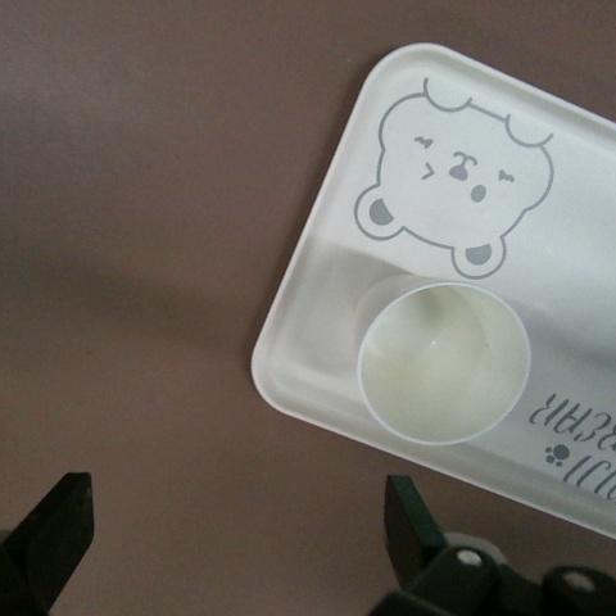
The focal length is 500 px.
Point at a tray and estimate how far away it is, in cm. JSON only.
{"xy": [466, 176], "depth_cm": 28.0}
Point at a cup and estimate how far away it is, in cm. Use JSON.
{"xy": [443, 359], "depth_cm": 30.1}
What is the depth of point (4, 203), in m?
0.293
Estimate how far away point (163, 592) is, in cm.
35.3
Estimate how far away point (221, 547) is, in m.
0.343
